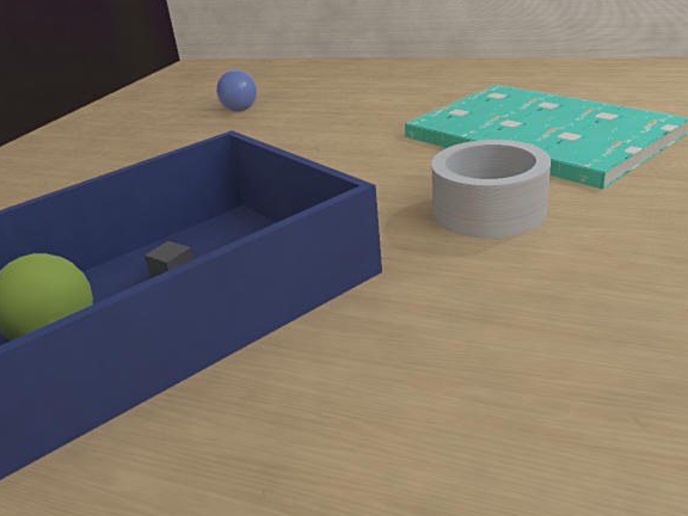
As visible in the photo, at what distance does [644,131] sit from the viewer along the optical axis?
26.35 inches

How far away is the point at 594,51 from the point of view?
38.29 inches

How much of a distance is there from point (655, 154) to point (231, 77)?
1.743 ft

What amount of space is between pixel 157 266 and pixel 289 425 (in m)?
0.201

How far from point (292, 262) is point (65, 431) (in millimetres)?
177

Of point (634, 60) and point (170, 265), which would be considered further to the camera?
point (634, 60)

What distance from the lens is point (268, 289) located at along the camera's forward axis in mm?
447

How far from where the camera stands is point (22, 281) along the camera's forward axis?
1.411ft

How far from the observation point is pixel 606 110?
0.733 meters

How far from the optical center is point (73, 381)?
1.229 ft

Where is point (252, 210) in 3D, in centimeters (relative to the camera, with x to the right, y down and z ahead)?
(-8.8, -4.5, 63.3)

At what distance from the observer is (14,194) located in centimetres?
73.9

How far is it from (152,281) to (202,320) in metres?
0.045

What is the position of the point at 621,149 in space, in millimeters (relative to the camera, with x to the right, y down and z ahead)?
(266, -103, 636)

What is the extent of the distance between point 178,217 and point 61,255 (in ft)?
0.353

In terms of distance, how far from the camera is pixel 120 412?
402mm

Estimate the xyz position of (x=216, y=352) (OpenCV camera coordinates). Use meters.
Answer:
(-0.085, 0.064, 0.436)

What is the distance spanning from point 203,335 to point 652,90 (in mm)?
674

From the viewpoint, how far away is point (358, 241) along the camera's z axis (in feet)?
1.605
